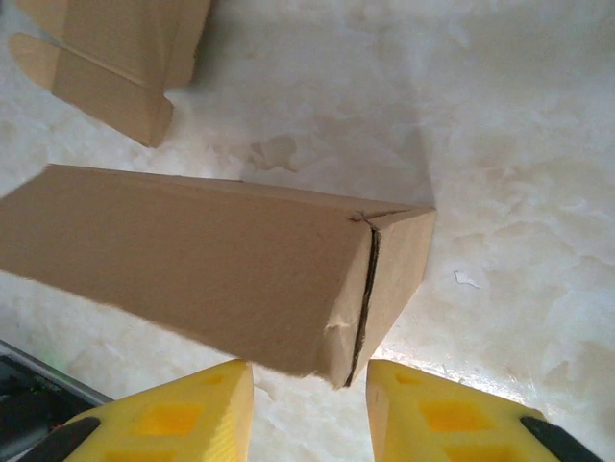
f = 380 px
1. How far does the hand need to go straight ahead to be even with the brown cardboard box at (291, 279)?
Approximately 1.5 cm.
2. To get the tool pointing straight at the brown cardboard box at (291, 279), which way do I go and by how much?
0.5 cm left, then 1.9 cm up.
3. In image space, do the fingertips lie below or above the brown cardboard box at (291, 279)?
Below.
